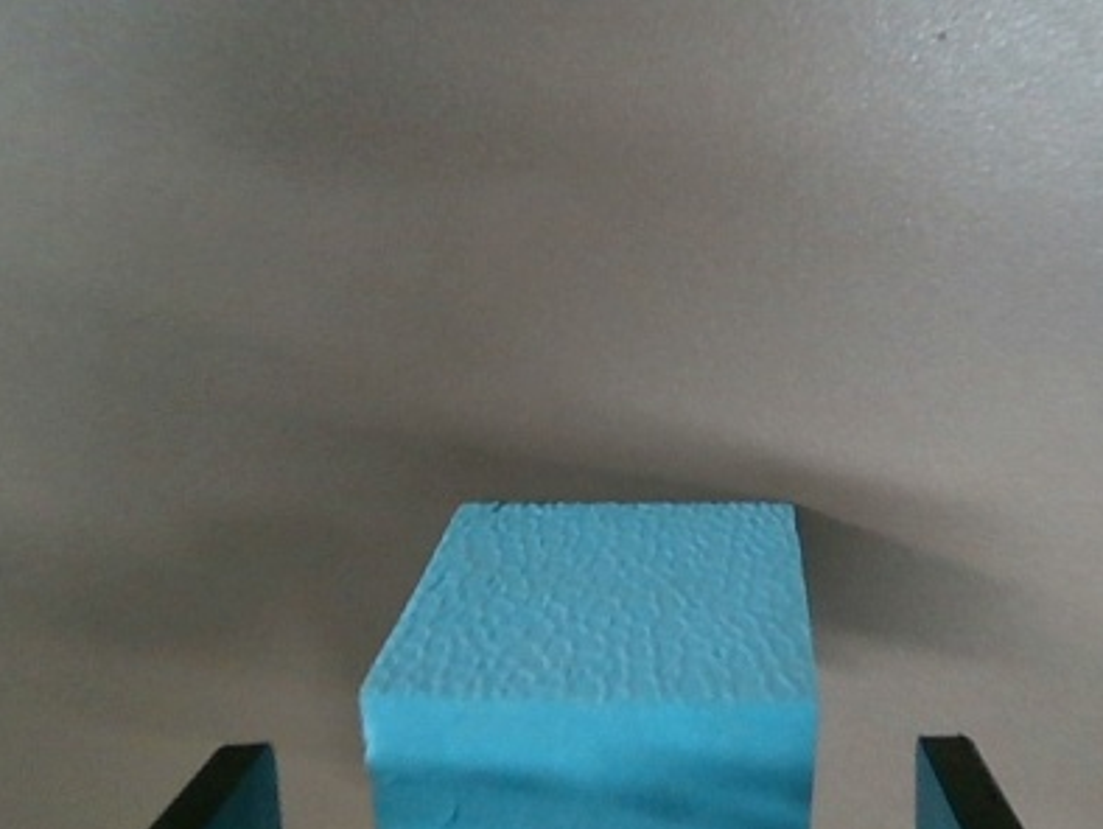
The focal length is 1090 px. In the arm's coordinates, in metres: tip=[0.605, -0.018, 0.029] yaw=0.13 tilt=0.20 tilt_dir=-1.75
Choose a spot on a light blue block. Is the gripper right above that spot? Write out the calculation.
Light blue block: at (600, 765)
Going straight down, the gripper lands at: (601, 754)
Offset right in the picture ≈ 0.003 m
Offset up in the picture ≈ 0.017 m
Picture right, in the arm's axes = (cos(yaw), sin(yaw)) = (cos(0.13), sin(0.13)) = (0.992, 0.130)
Picture up, in the arm's axes = (-sin(yaw), cos(yaw)) = (-0.130, 0.992)
Move = offset right * picture right + offset up * picture up = 0.003 * (0.992, 0.130) + 0.017 * (-0.130, 0.992) = (0.001, 0.017) m
Target = tip + move = (0.605, -0.018) + (0.001, 0.017) = (0.606, -0.001) m
Length of the move = sqrt(0.001^2 + 0.017^2) = 0.017 m
Lined up (within 0.02 m)? 0.017 < 0.02, so yes
